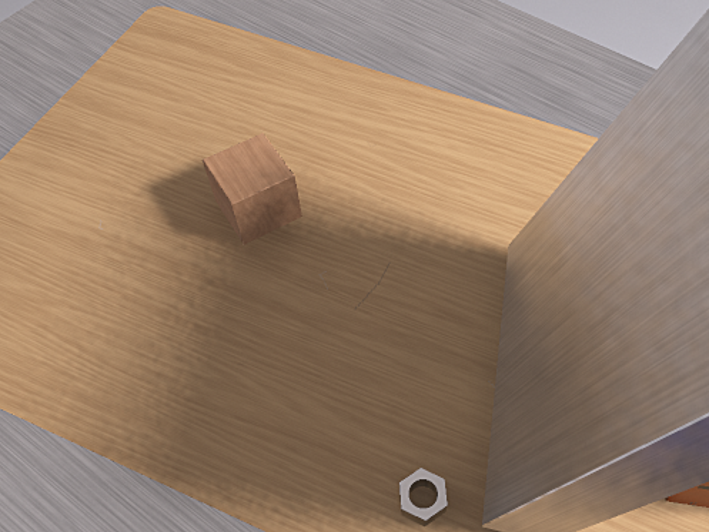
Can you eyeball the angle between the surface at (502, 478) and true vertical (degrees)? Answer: 18°.
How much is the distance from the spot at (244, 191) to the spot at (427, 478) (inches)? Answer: 6.5 inches.
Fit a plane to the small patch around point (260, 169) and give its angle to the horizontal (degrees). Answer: 0°.
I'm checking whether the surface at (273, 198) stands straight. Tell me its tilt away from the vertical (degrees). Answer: 0°.
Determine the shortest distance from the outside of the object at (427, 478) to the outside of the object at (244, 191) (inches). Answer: 6.1 inches.
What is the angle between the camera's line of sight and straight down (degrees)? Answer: 34°.
